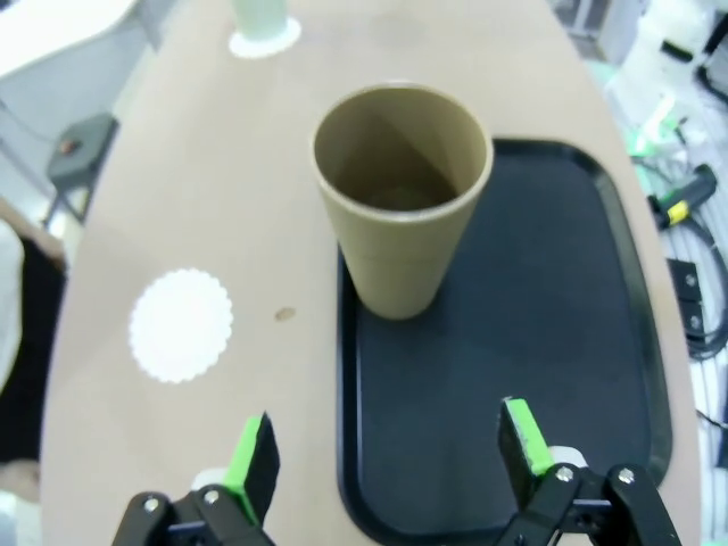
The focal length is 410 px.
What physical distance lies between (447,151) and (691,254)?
1.660ft

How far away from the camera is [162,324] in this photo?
327 mm

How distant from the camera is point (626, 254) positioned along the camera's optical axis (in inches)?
12.63

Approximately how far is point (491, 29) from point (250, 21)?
31.6 centimetres

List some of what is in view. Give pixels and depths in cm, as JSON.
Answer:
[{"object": "bare coaster", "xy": [180, 324], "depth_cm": 32.6}]

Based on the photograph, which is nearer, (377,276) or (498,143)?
(377,276)

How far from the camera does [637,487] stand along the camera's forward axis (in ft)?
0.250

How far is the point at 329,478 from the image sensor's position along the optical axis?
27.3cm

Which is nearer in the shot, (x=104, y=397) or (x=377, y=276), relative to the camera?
(x=377, y=276)

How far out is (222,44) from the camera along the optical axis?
1.590 ft

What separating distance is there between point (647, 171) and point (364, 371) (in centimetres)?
56.7

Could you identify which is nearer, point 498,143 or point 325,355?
point 325,355

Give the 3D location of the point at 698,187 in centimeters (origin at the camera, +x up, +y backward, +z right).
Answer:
(14.0, -47.1, 50.8)

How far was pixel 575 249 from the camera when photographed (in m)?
0.330

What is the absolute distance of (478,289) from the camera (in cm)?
32.1

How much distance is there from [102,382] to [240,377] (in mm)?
135

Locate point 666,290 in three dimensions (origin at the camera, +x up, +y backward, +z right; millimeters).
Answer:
(-10, -310, 277)

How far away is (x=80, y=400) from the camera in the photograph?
302 mm
